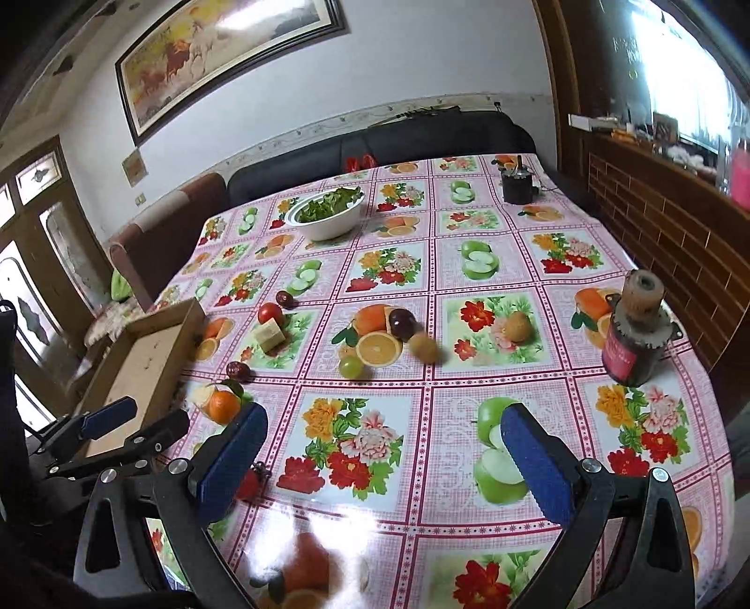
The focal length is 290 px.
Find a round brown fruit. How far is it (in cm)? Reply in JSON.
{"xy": [402, 324], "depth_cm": 26.7}
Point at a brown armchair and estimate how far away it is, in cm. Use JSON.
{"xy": [157, 241], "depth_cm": 117.6}
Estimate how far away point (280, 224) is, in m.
0.584
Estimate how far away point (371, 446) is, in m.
0.204
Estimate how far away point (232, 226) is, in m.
0.624
